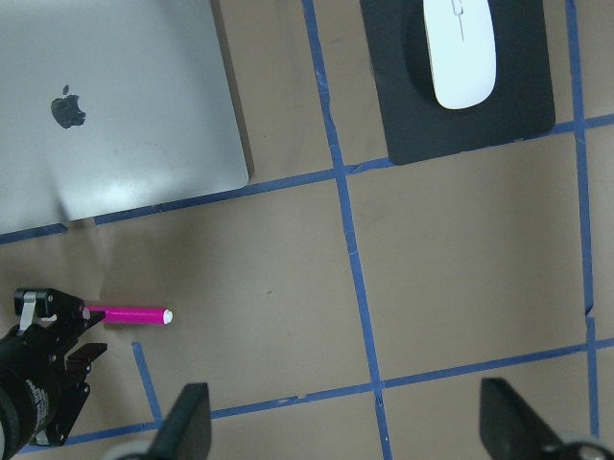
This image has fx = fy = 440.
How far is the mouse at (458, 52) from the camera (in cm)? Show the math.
Physical span ~ 6.0 cm
Opposite edges: (429, 56), (495, 48)
Apparent span = sqrt((495 - 429)**2 + (56 - 48)**2) = 66 px
Distance = focal length * physical span / apparent span = 440 * 6.0 / 66 = 40.0 cm
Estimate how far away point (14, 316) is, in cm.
46.9
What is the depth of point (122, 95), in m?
0.41
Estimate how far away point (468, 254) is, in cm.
46.1
